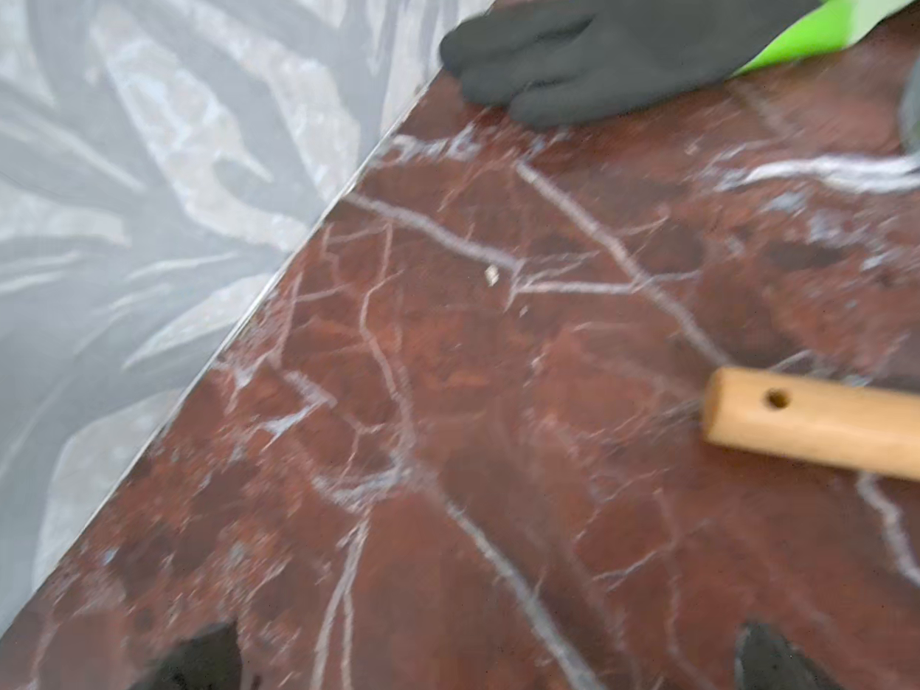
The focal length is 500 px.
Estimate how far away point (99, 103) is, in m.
0.208
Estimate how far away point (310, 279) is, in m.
0.236
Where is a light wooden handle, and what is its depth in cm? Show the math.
Position in the image: (862, 429)
Edge pixels: (867, 470), (879, 390)
Apparent size = √((879 − 867)² + (470 − 390)²) = 81 px
True size ≈ 2.2 cm
Depth = focal length × true size ÷ apparent size = 500 × 2.2 ÷ 81 = 13.6 cm
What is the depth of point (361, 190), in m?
0.256
